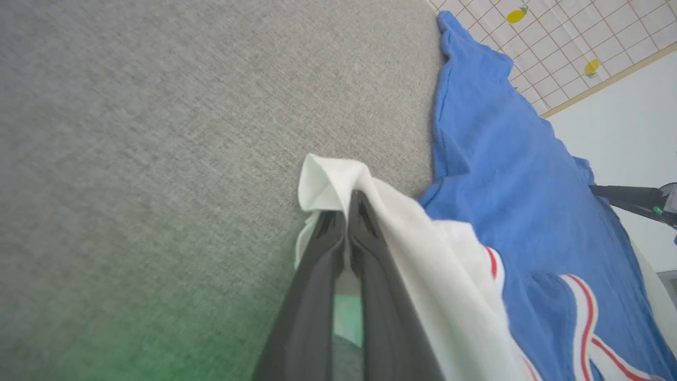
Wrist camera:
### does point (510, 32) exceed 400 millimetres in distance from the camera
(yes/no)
Yes.

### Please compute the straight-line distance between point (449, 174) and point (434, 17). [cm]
I get 20.5 centimetres.

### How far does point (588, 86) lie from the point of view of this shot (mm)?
Depth: 667 millimetres.

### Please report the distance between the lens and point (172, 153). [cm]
Approximately 8.4 centimetres.

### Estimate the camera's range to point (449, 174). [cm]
Around 14.3 centimetres.

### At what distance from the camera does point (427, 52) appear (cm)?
That's 20.2 centimetres.

